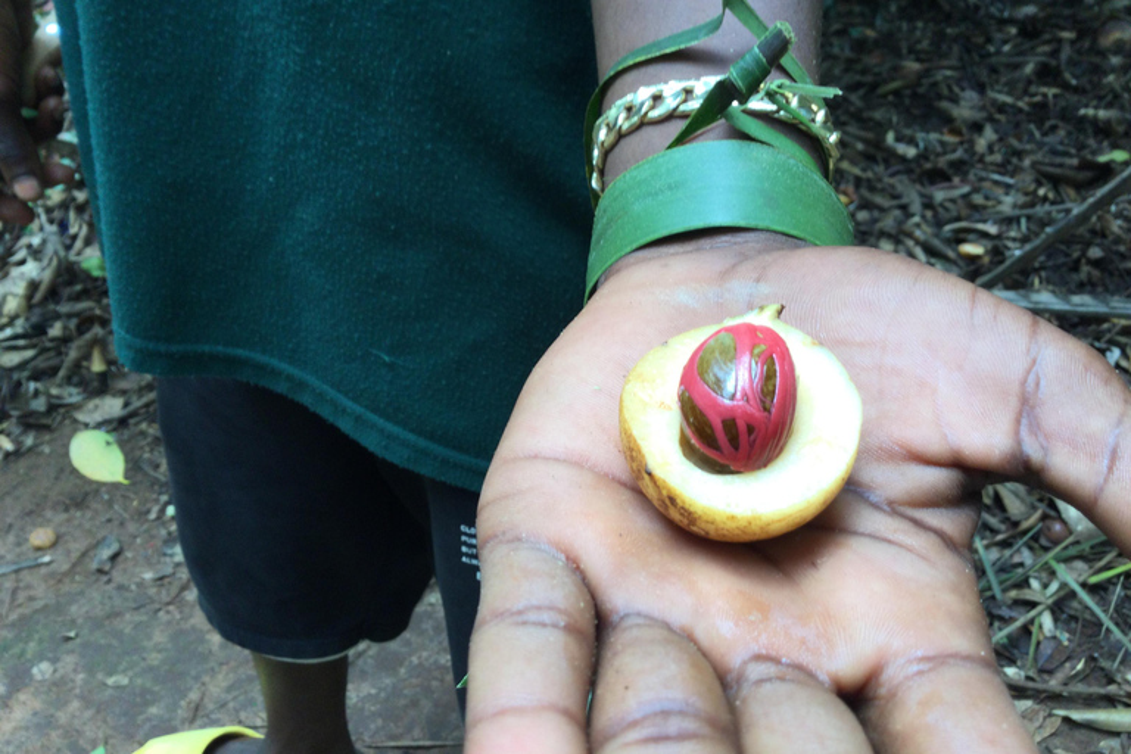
If I'm looking through this camera, how far away is the nutmeg fruit (cm)?

Approx. 30.3 centimeters

Am I right that the surface at <105, 61> is closer to the camera than the surface at <357, 526>, or not? (Y/N)

Y

Compute the norm of the vector from the gold chain bracelet at <691, 100> to the nutmeg fruit at <741, 429>. [cm]

Approx. 8.8 centimeters

What's the range from the camera to the surface at <405, 2> (cm)?

Approx. 33.2 centimeters

